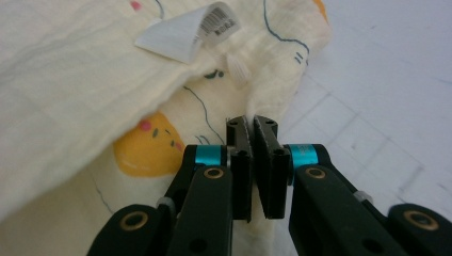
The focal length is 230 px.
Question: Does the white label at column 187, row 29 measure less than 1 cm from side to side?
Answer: no

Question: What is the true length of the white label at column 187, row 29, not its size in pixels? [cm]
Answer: 5.3

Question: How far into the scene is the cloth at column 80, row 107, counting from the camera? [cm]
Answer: 11.2

